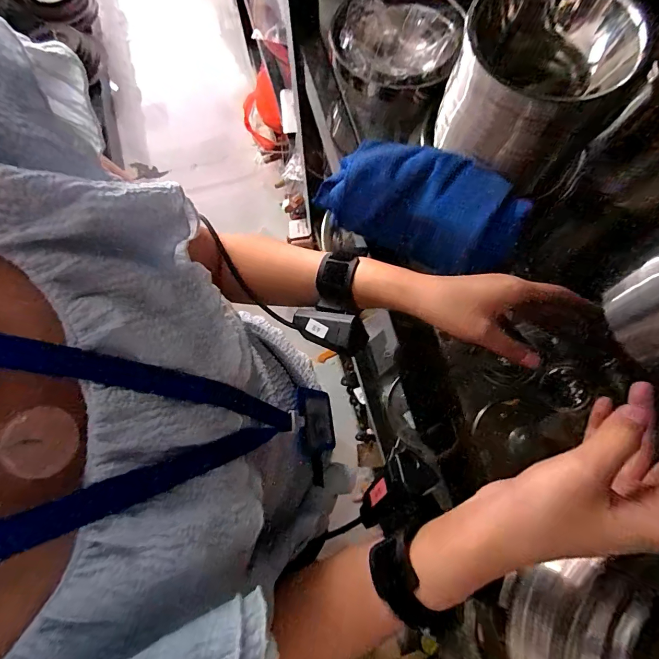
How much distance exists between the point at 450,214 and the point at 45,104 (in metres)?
0.312

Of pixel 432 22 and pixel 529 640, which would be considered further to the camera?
pixel 432 22

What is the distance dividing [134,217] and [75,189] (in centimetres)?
2.9

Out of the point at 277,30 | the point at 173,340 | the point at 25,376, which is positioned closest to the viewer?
the point at 25,376

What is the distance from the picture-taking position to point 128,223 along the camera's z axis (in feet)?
0.652

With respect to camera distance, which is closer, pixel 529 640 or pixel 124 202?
pixel 124 202

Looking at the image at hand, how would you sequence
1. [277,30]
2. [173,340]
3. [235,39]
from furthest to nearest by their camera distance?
[235,39]
[277,30]
[173,340]

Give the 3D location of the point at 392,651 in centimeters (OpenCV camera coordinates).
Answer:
(17.6, 89.5, 105.6)

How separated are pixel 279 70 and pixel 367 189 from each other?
87.0cm

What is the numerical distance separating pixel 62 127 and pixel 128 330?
0.379 feet

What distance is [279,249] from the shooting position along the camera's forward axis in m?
0.373

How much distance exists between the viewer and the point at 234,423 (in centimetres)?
24.7

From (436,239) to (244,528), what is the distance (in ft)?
1.025

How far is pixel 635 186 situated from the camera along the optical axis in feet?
1.412

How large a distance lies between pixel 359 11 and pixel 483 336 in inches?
15.29

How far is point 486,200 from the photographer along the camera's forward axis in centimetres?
34.6

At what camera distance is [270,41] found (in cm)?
89.5

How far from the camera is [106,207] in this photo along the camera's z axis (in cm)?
18.3

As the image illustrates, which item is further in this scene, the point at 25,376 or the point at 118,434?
the point at 118,434

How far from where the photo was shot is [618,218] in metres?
0.456

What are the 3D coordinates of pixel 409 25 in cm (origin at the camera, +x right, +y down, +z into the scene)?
(9.1, -34.7, 43.3)

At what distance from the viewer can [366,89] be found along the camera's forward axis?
1.342 ft

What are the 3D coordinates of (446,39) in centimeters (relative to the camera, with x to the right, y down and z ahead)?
(12.3, -30.4, 39.8)
